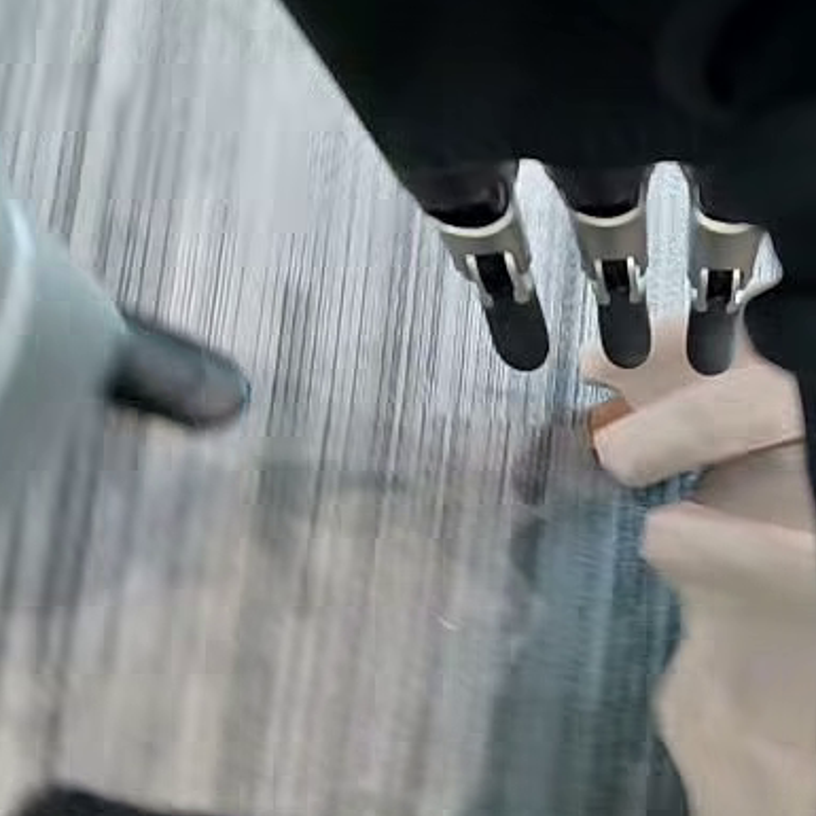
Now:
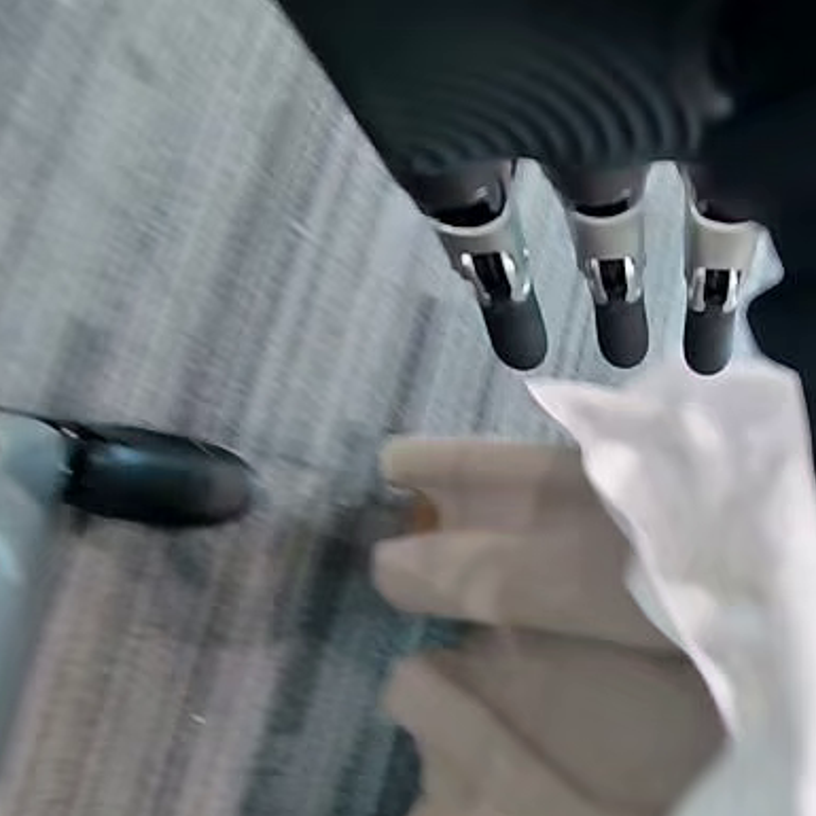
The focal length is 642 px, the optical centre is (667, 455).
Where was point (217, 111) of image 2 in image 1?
hidden
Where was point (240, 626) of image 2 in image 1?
[466, 541]
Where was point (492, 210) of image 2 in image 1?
on the gripper
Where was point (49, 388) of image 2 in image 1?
[279, 339]
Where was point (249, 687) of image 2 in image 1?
[479, 595]
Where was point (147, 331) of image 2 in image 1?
[347, 278]
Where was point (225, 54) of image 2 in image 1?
hidden
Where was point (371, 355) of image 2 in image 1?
hidden
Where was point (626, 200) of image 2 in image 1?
on the gripper
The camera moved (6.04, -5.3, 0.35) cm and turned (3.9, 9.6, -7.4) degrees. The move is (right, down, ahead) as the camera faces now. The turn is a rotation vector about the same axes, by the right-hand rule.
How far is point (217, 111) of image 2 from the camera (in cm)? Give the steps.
Match in image 1: hidden, so can't triangulate
Depth by eye: about 48.0 cm
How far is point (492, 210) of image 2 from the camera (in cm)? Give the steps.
Match in image 1: it moves with the camera, so can't triangulate
Depth by eye: about 12.3 cm
